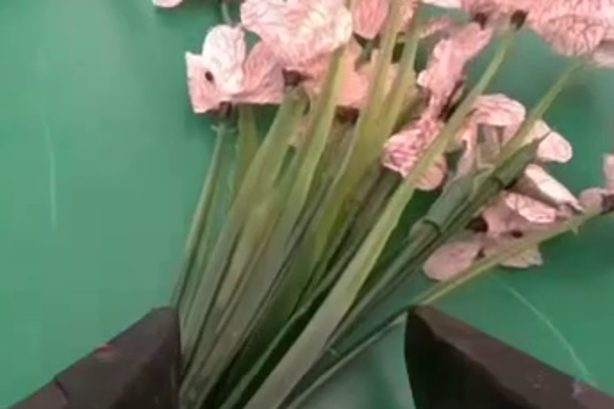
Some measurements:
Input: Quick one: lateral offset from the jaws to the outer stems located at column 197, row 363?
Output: Left 0.019 m.
